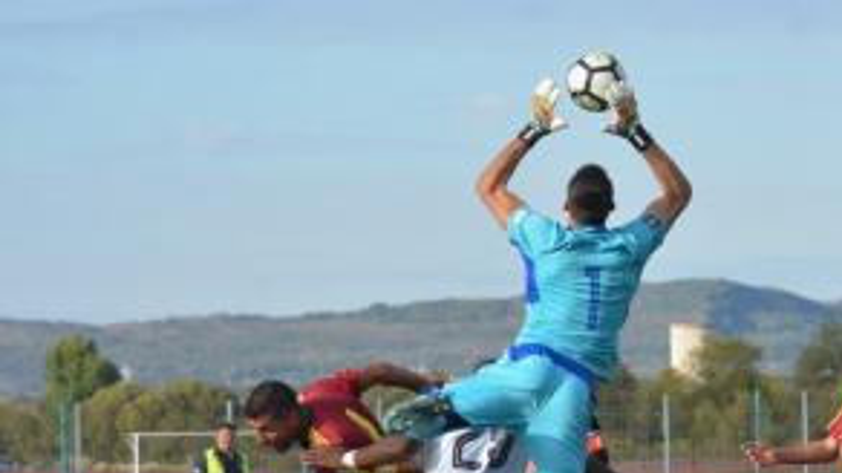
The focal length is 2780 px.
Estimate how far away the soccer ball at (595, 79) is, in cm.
1314.1
